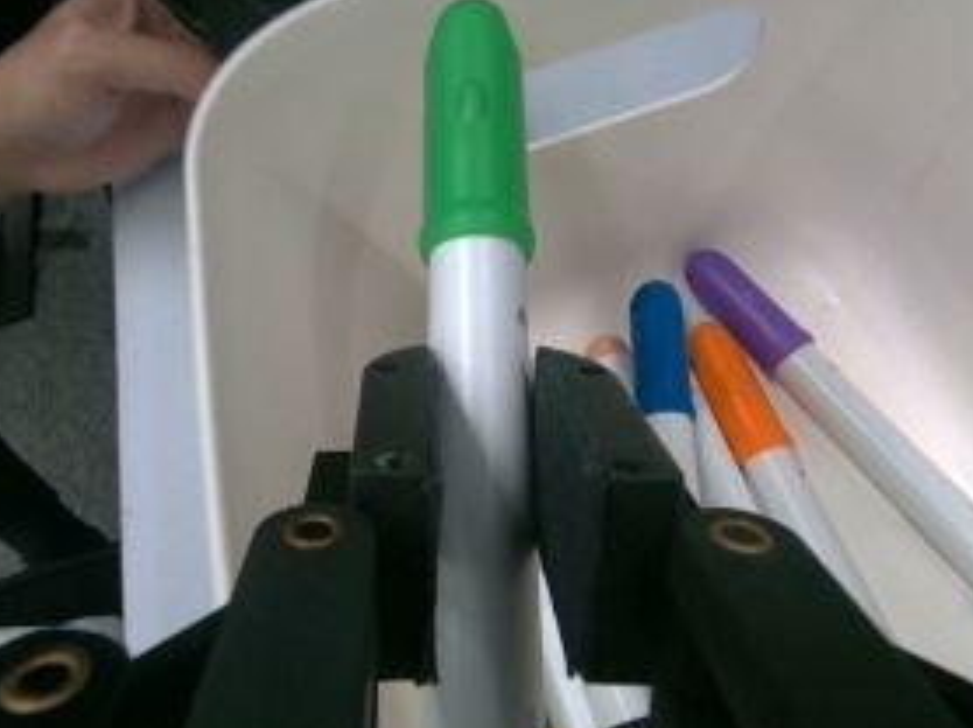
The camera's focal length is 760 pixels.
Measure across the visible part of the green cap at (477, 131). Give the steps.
Actual span ≈ 1.7 cm
Opposite edges: (425, 131), (523, 131)
Apparent span = 523 - 425 = 98 px
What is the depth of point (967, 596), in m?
0.206
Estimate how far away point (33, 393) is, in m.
1.173
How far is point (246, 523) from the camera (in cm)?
11.0
